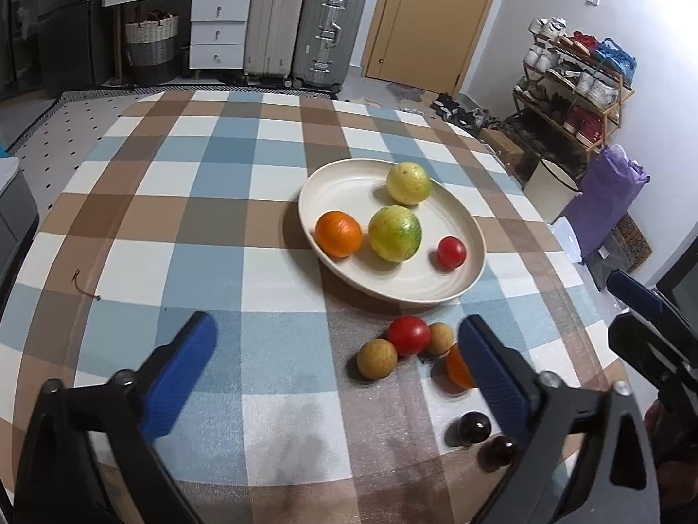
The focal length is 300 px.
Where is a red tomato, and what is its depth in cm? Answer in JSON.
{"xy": [451, 253], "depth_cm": 27.2}
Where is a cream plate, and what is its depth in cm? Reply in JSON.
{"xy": [336, 190], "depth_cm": 32.8}
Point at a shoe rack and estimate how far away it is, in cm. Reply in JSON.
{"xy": [574, 85], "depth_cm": 100.9}
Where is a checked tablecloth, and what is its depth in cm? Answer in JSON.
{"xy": [200, 217], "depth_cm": 26.8}
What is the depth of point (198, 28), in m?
1.323
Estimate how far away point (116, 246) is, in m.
0.220
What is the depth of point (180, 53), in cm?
150.5
